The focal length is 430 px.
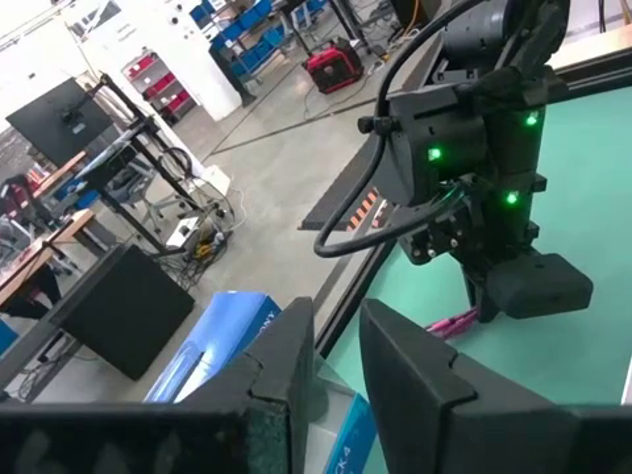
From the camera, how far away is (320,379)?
1.288ft

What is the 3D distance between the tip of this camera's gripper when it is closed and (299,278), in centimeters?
206.6

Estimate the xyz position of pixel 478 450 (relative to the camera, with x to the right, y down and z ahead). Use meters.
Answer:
(0.019, 0.026, 0.051)

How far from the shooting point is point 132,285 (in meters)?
2.340

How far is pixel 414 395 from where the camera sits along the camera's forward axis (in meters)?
0.070

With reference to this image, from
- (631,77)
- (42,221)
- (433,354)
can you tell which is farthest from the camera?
(42,221)

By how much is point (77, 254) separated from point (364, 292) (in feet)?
10.769

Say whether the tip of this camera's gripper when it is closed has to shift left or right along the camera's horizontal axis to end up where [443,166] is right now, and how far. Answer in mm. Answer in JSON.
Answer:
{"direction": "right", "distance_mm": 81}

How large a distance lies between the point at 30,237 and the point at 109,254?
705 millimetres

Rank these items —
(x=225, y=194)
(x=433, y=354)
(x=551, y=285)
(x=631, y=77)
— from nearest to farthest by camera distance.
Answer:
(x=433, y=354)
(x=551, y=285)
(x=631, y=77)
(x=225, y=194)

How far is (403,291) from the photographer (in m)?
0.511

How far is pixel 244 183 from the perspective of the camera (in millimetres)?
3682

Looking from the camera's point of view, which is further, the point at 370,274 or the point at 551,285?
the point at 370,274

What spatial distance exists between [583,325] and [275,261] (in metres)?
2.115

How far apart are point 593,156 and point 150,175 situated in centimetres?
354.7

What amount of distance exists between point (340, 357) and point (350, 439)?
12.7 cm

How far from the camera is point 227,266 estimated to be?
2754 mm

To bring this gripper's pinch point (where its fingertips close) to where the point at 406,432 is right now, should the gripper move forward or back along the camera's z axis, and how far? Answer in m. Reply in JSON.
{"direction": "back", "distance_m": 0.036}

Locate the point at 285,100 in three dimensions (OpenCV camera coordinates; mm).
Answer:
(-352, -1518, 4756)

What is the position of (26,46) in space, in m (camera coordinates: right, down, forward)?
(-2.705, -1.779, 3.851)

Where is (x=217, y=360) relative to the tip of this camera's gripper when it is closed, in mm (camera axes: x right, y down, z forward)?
(-76, 69, 193)

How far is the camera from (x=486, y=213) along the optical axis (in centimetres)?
34.3

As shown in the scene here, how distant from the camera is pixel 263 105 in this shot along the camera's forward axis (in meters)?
5.145

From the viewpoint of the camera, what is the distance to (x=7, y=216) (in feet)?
8.416

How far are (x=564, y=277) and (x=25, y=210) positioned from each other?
10.220ft

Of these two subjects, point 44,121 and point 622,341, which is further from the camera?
point 44,121

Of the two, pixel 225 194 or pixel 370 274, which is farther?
pixel 225 194
